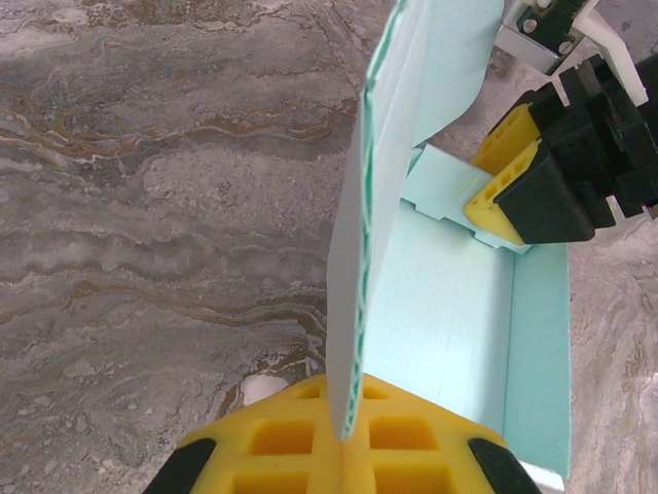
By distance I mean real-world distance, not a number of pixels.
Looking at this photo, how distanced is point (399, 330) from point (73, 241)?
0.166m

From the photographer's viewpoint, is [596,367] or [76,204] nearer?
[76,204]

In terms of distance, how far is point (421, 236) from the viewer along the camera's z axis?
0.254 m

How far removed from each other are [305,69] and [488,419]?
9.91 inches

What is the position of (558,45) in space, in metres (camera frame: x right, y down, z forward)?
(0.103, -0.092, 0.182)

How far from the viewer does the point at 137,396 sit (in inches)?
6.59

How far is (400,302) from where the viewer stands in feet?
0.747

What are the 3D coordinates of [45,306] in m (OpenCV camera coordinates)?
(-0.121, 0.025, 0.168)

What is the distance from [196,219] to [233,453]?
166 millimetres

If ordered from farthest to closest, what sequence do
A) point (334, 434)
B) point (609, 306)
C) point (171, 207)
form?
1. point (609, 306)
2. point (171, 207)
3. point (334, 434)

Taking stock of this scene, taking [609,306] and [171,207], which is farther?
[609,306]

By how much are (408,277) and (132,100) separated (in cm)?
18.6

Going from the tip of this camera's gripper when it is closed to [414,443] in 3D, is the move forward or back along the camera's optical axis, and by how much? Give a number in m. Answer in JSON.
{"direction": "back", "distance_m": 0.022}

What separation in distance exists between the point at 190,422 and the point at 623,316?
32.0 centimetres

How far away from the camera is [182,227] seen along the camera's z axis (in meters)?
0.205

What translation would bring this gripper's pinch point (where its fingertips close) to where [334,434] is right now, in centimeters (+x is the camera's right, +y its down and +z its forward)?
(-0.1, -0.5, -2.9)

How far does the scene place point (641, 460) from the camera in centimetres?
25.9

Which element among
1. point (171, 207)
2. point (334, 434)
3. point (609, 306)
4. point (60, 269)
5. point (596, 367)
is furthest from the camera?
point (609, 306)

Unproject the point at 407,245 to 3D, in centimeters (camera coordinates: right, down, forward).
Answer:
(4.5, -0.1, 24.7)

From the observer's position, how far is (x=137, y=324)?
178mm

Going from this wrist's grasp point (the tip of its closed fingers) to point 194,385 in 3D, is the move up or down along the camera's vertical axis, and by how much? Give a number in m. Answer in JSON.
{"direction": "down", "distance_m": 0.026}

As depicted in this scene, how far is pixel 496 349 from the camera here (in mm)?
237

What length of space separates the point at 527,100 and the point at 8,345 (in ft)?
0.968

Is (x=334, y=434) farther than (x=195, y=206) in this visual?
No

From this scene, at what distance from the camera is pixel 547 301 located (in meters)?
0.232

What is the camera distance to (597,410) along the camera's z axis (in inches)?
10.32

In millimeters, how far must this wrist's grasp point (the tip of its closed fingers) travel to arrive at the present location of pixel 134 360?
119
